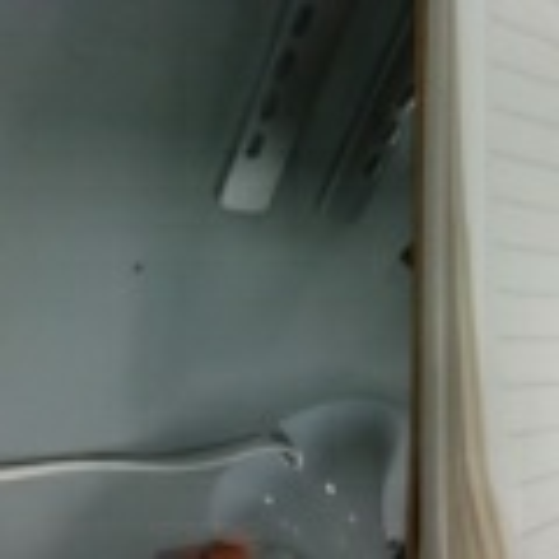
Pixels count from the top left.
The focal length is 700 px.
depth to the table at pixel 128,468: 33.9 cm.
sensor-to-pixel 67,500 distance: 34.1 cm.
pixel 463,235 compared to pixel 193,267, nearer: Pixel 463,235.
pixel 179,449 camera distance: 35.3 cm.
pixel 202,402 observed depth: 33.9 cm.
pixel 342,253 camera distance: 31.8 cm.
